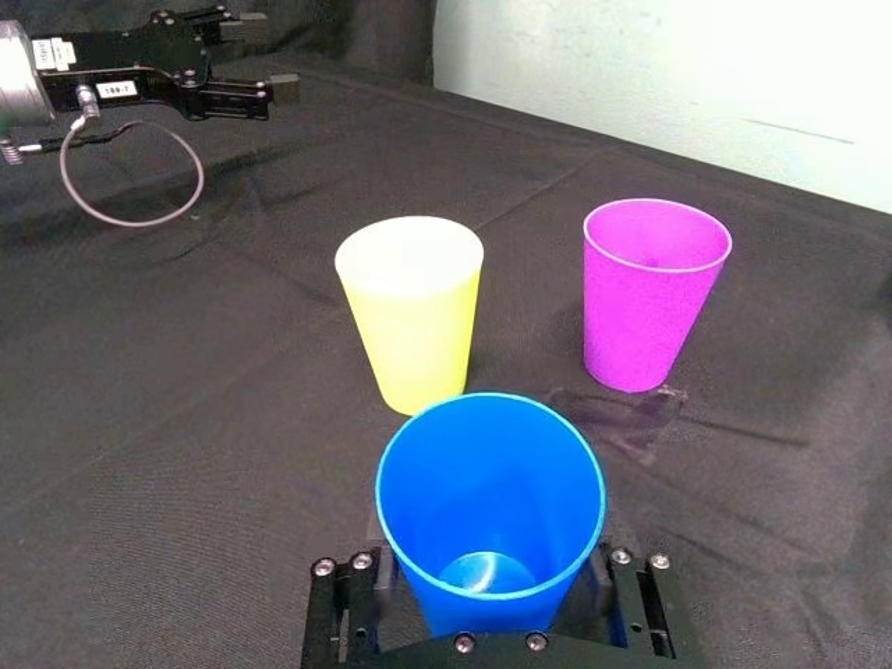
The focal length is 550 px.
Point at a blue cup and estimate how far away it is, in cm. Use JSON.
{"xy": [491, 494], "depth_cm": 18.5}
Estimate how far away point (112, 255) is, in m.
0.403
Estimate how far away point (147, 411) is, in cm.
28.6
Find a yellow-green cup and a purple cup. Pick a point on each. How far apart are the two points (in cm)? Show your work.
Yellow-green cup: at (410, 268), depth: about 26.5 cm
Purple cup: at (655, 251), depth: about 27.8 cm
Gap across the image: about 12.4 cm
Depth gap = 27.8 - 26.5 = 1.3 cm
Distance = sqrt(gap across the image^2 + depth gap^2) = sqrt(12.4^2 + 1.3^2) = 12.5 cm
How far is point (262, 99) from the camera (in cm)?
35.7
